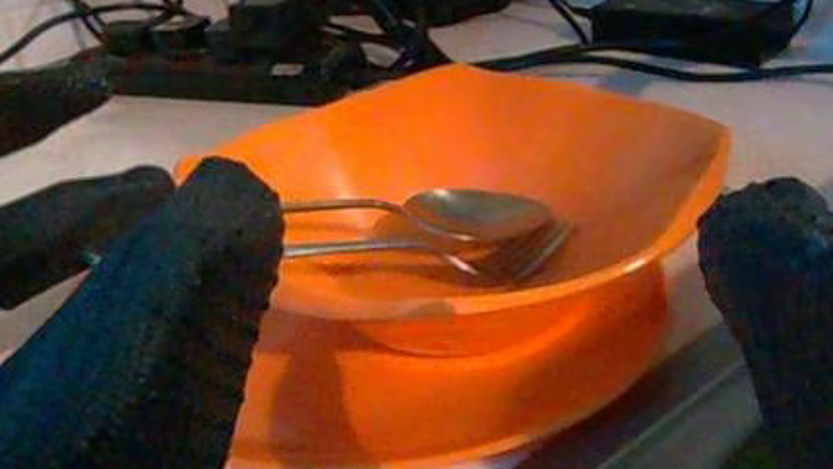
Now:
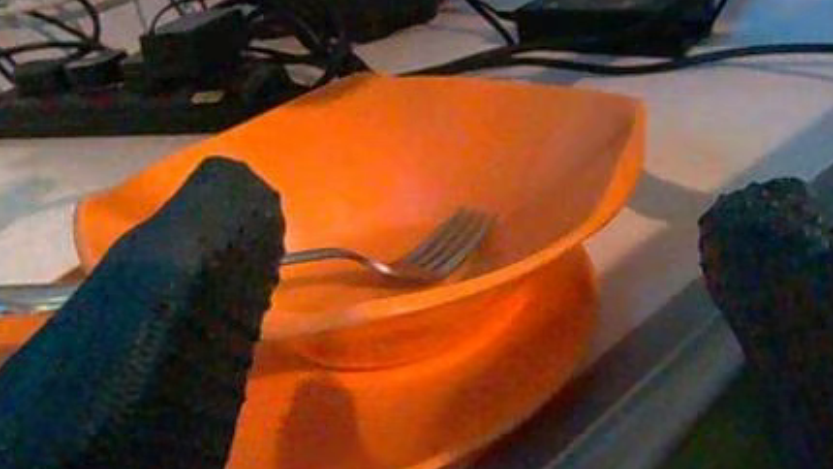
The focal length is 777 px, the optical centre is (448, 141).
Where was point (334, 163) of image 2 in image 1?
[416, 148]
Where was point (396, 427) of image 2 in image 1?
[470, 405]
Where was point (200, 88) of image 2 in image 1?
[280, 60]
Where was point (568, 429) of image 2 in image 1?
[633, 424]
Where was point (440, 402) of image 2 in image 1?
[513, 386]
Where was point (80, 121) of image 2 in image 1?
[163, 82]
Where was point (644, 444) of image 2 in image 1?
[706, 446]
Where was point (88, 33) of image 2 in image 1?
out of view
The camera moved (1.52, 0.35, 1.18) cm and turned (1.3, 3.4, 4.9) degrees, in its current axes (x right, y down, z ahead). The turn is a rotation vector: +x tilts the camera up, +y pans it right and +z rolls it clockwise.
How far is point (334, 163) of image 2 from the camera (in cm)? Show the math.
Same point in image 1: (416, 148)
Lens distortion: small
With the camera's turn undone = (416, 148) rotated by (-1.3, -3.4, -4.9) degrees = (371, 170)
Shift in x = 371 - 334 = 37 px
Pixels from centre = 371 - 448 = -77 px
Depth = (focal length * move right - pixels from centre * move ahead) / shift = (777 * 1.52 - (-77) * 1.18) / 37 = (1181.04 - (-90.86)) / 37 = 1271.9 / 37 = 34.4 cm
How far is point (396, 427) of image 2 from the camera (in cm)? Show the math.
Same point in image 1: (470, 405)
Lens distortion: small
With the camera's turn undone = (470, 405) rotated by (-1.3, -3.4, -4.9) degrees = (447, 424)
Shift in x = 447 - 396 = 51 px
Pixels from centre = 447 - 448 = -1 px
Depth = (focal length * move right - pixels from centre * move ahead) / shift = (777 * 1.52 - (-1) * 1.18) / 51 = (1181.04 - (-1.18)) / 51 = 1182.22 / 51 = 23.2 cm
